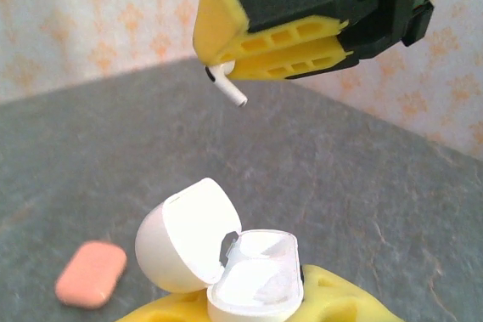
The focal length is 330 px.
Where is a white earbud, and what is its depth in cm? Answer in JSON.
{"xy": [216, 72], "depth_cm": 15.6}
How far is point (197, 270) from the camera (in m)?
0.066
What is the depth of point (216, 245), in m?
0.084
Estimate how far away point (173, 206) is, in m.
0.075
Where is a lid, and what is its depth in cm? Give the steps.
Position in the image: (181, 235)
Opposite edges: (167, 199), (212, 284)
Span in pixels = √((212 - 167)² + (284 - 199)²) = 96 px
Physical span ≈ 2.1 cm
Distance = focal length × physical span / span in pixels = 330 × 2.1 / 96 = 7.2 cm
